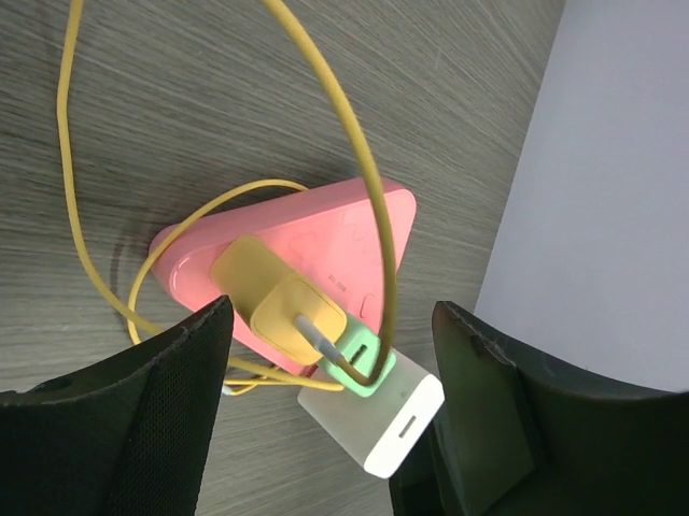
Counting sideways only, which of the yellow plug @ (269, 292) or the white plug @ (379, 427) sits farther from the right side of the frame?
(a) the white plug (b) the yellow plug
(b) the yellow plug

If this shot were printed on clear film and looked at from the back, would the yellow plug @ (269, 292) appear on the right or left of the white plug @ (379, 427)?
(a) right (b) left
(a) right

